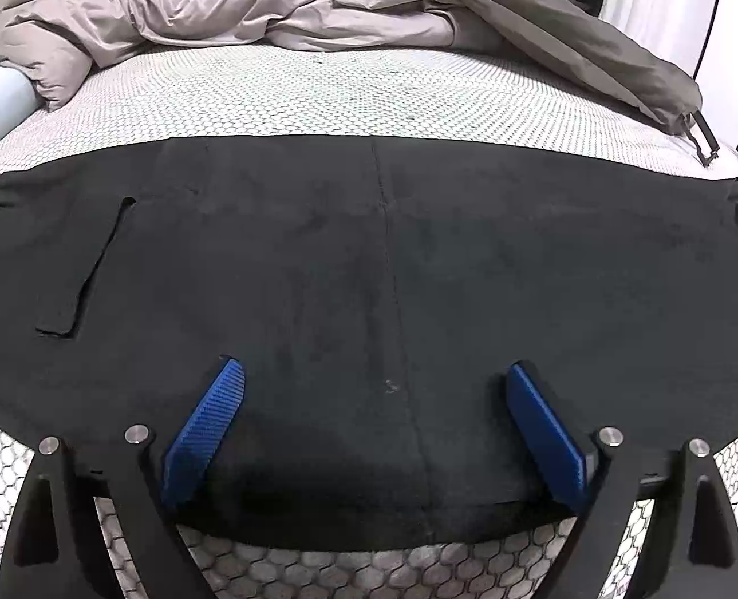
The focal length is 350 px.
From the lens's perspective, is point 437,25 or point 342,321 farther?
point 437,25

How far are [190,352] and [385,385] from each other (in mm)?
79

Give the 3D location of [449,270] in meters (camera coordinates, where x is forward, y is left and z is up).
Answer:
(0.167, -0.038, 0.014)

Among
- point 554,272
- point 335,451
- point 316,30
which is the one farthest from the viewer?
point 316,30

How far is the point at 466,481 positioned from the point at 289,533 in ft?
0.209

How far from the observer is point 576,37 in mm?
406

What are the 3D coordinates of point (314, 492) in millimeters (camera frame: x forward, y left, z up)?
(109, 19, -67)

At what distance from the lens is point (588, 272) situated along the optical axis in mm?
174

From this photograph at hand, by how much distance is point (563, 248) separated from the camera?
18.4 cm

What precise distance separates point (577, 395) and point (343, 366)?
103mm

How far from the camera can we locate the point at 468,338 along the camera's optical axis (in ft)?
0.476

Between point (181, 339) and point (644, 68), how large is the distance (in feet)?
2.555

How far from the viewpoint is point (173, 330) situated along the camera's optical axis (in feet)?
0.447

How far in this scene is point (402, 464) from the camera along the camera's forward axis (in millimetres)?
113

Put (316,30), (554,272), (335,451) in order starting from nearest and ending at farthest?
(335,451) < (554,272) < (316,30)

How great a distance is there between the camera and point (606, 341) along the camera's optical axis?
5.87 inches

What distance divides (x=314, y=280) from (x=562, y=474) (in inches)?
4.91

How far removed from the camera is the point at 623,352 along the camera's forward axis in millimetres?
145

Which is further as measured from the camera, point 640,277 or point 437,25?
point 437,25

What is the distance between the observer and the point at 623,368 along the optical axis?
0.461 ft

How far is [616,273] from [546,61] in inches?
20.74

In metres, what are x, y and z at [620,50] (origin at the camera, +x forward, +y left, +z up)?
(0.396, -0.457, 0.441)

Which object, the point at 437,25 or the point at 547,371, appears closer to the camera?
the point at 547,371
